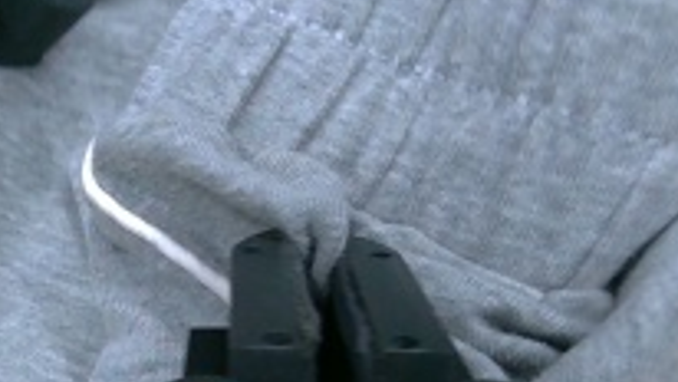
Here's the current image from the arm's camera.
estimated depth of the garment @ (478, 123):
143 mm
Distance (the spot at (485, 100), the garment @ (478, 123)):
6 mm
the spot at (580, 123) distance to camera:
144 mm
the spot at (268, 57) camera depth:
149 mm
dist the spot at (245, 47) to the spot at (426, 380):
92 mm
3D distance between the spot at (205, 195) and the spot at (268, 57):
41 mm
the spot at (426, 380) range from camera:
81 mm
